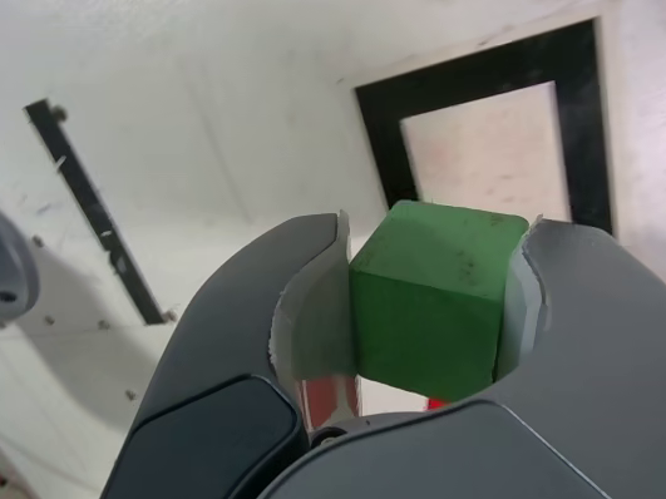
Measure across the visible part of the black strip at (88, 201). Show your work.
Real span ≈ 14.9 cm
Opposite edges: (34, 103), (157, 324)
Span in pixels = √((157 − 34)² + (324 − 103)²) = 253 px
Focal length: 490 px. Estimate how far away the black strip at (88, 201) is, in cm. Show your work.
Depth = focal length × real span ÷ span in pixels = 490 × 14.9 ÷ 253 = 28.9 cm
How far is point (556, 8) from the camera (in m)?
0.177
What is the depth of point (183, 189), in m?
0.268
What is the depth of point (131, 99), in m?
0.250
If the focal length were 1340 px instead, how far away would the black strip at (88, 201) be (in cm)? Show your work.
Depth = focal length × real span ÷ span in pixels = 1340 × 14.9 ÷ 253 = 78.9 cm
